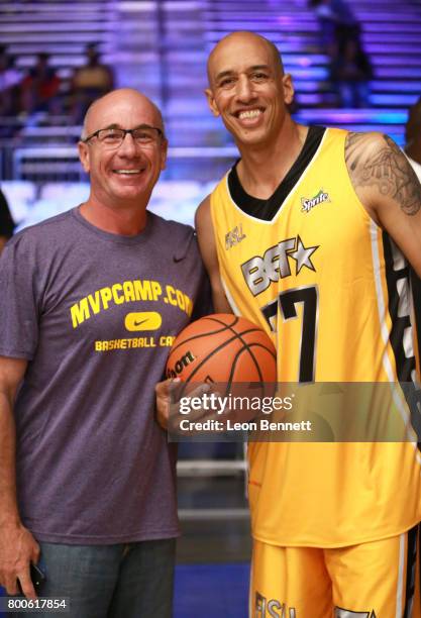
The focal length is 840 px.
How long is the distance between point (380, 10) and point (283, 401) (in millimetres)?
10082

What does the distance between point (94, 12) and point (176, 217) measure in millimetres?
4247

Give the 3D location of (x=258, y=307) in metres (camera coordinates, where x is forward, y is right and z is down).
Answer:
(2.21, 0.13, 0.00)

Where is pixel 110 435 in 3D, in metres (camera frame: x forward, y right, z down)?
(2.06, -0.25, 0.31)

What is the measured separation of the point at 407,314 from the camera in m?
2.17

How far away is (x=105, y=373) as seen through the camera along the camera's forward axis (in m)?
2.07

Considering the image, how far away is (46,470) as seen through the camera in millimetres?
2072

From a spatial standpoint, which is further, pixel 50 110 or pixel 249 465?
pixel 50 110

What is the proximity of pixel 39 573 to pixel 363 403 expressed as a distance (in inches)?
35.3

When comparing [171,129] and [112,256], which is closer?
[112,256]

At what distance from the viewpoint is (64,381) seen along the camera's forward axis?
6.82ft

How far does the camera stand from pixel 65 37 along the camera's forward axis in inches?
457

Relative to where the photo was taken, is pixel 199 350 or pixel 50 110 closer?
pixel 199 350

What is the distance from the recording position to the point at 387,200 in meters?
2.07

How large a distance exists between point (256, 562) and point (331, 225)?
899 mm

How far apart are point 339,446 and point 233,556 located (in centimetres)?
244

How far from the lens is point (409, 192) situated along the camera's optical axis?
6.87 ft

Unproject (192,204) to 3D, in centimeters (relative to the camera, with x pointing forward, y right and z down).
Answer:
(901, -20, -113)

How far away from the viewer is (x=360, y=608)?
2012 millimetres

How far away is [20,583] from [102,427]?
0.42m

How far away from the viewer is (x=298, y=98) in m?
10.6
